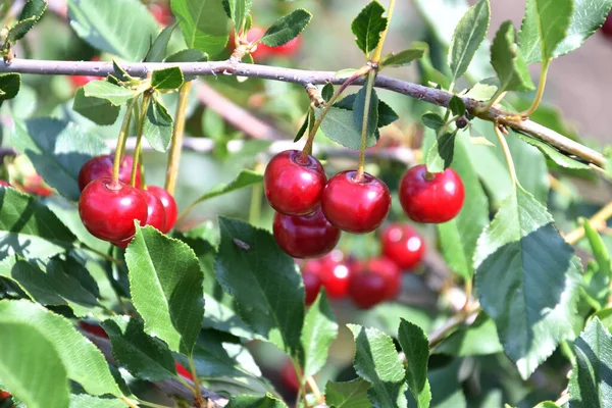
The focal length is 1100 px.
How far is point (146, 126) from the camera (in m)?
0.295
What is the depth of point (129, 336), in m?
0.290
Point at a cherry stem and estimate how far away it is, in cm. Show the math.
Position in the image: (177, 139)
Opposite edges: (170, 194), (186, 83)
Size in the image = sqrt((186 - 170)^2 + (194 - 83)^2) = 112 px
True size ≈ 3.4 cm
Distance = focal length * true size / size in the image = 1100 * 3.4 / 112 = 33.4 cm
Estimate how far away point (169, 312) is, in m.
0.288
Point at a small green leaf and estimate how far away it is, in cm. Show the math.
Position in the image: (261, 284)
Opposite edges: (223, 217), (298, 353)
Size in the image = sqrt((298 - 223)^2 + (353 - 217)^2) = 155 px
True size ≈ 4.6 cm
Distance = focal length * true size / size in the image = 1100 * 4.6 / 155 = 32.6 cm
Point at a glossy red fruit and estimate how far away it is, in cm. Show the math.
Position in the image: (111, 209)
Opposite edges: (80, 199), (146, 220)
Size in the image = sqrt((146 - 80)^2 + (220 - 199)^2) = 69 px
True size ≈ 1.9 cm
Distance = focal length * true size / size in the image = 1100 * 1.9 / 69 = 30.3 cm
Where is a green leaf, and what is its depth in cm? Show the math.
Position in the image: (523, 278)
Opposite edges: (517, 189), (533, 370)
Size in the image = sqrt((533 - 517)^2 + (370 - 189)^2) = 182 px
True size ≈ 5.0 cm
Distance = focal length * true size / size in the image = 1100 * 5.0 / 182 = 30.2 cm
